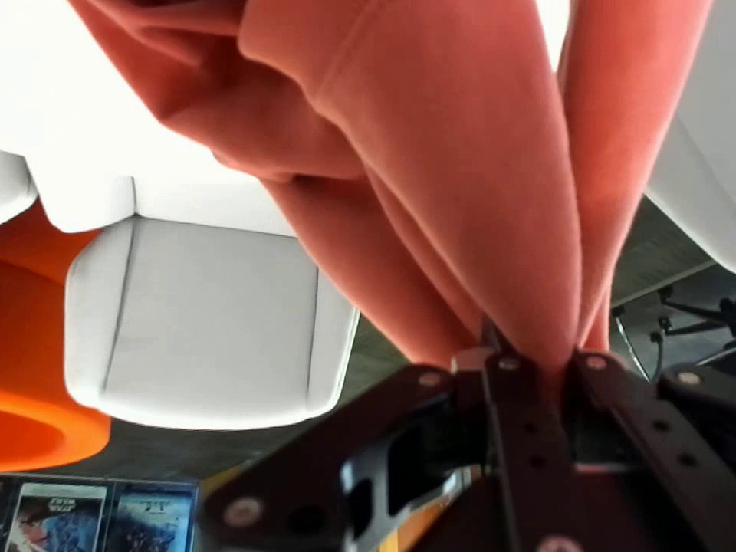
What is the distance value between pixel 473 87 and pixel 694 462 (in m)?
0.10

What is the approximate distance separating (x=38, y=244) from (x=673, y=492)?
136.0 cm

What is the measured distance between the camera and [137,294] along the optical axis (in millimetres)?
1227

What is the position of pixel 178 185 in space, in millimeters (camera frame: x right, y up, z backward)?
(-381, 184, -1176)

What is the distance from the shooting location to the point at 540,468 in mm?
85

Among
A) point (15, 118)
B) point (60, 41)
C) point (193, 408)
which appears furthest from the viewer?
point (193, 408)

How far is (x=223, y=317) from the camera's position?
125.7cm

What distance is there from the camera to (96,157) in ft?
2.10

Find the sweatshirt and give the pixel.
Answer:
[450,168]

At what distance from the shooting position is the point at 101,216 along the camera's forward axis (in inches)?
44.34

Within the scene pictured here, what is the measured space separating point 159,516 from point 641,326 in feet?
17.81

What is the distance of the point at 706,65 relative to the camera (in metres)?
0.59

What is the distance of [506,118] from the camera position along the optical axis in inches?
5.59

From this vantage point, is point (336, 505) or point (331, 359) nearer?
point (336, 505)

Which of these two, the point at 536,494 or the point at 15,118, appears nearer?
the point at 536,494

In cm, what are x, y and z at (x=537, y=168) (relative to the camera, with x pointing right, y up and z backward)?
(4.4, 2.8, -14.3)

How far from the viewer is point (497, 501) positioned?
86 mm

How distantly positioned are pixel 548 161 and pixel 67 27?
1.629ft
